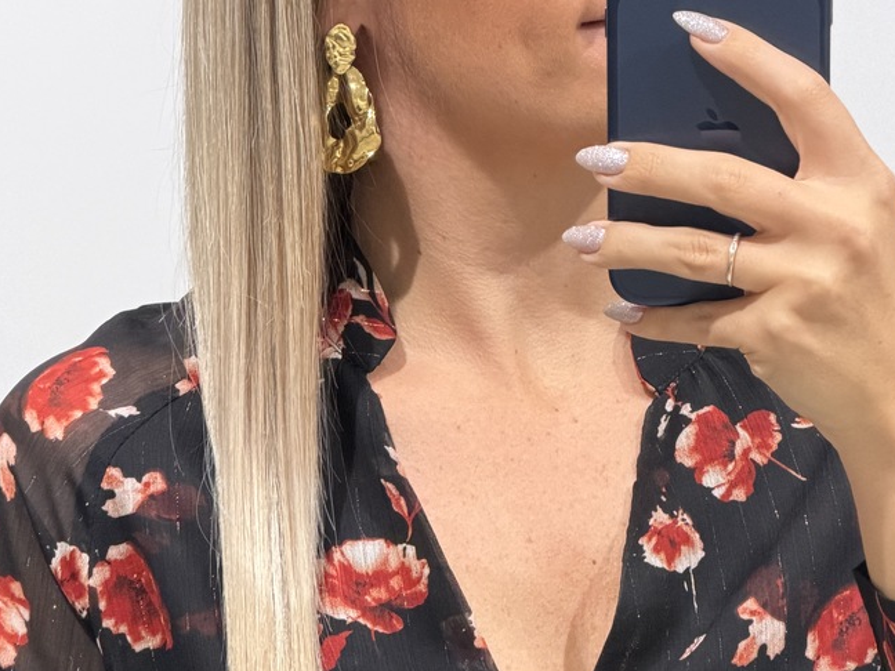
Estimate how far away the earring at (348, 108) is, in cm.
213.0
